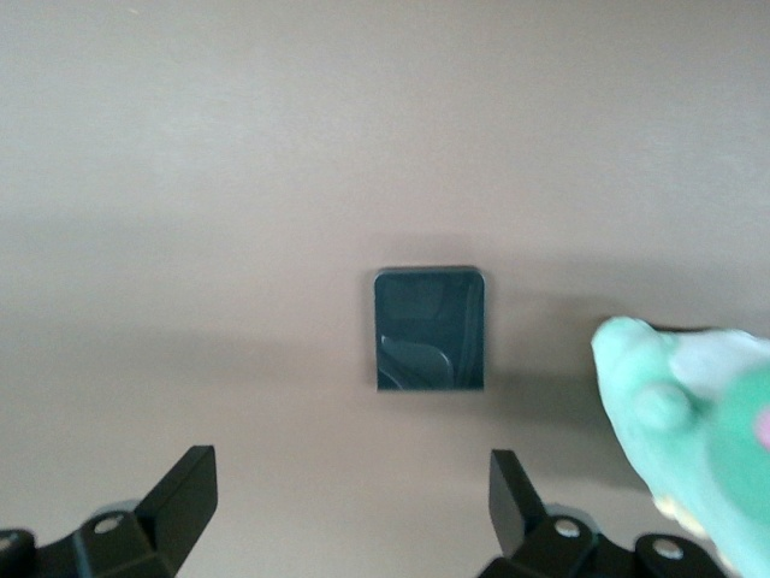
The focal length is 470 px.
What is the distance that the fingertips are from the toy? 160 millimeters
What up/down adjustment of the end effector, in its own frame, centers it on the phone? 16 millimeters up
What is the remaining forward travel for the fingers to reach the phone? 156 millimeters
